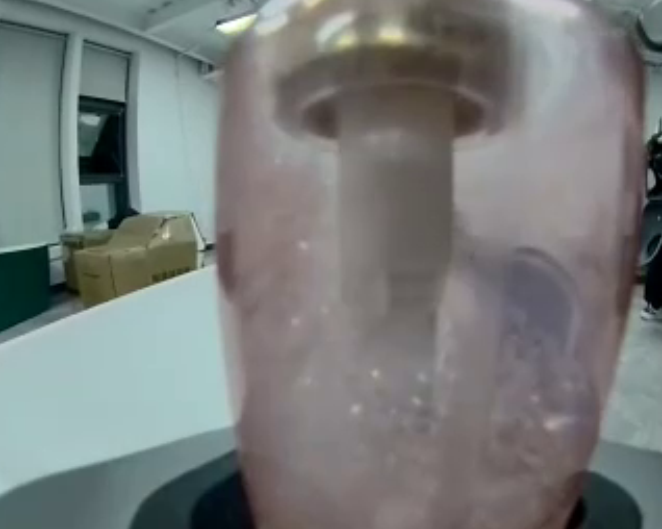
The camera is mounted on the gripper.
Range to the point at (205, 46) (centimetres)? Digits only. 351.6
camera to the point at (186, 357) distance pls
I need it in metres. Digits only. 0.764
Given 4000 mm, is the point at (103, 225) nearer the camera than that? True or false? True
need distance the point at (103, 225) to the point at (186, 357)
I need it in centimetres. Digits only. 275.5
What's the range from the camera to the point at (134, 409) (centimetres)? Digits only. 59.8
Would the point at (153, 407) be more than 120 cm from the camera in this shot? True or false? False
